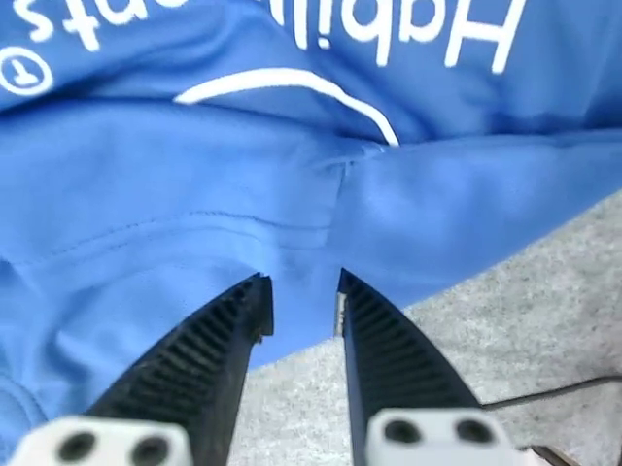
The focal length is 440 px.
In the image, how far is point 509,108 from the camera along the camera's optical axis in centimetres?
13.6

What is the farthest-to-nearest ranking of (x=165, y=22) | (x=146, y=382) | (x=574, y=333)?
(x=574, y=333) > (x=165, y=22) > (x=146, y=382)

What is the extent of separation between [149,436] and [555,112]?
0.14 m

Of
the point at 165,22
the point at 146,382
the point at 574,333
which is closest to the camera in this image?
the point at 146,382

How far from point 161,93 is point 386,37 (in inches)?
2.61

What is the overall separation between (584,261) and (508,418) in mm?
105

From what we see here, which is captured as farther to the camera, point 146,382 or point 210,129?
point 210,129

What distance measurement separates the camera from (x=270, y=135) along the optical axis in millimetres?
130

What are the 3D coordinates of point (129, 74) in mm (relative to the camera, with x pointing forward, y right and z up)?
(128, -51, 44)

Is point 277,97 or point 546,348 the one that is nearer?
point 277,97

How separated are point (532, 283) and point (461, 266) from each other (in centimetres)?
4.6

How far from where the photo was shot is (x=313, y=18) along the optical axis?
0.12m

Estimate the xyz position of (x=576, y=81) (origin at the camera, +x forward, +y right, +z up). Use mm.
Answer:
(132, 81, 44)

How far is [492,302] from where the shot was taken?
7.31 inches

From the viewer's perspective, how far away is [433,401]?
0.08 meters

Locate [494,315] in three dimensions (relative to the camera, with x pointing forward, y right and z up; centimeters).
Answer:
(19.0, 8.1, -3.8)

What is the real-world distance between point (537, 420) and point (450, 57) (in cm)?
20.1

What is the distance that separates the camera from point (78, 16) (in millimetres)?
116

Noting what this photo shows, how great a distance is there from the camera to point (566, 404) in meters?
0.23

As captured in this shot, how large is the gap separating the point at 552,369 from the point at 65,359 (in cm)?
21.3

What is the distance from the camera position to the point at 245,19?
0.12m

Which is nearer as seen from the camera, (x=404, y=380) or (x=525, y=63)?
(x=404, y=380)

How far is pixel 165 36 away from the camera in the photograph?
4.78 inches
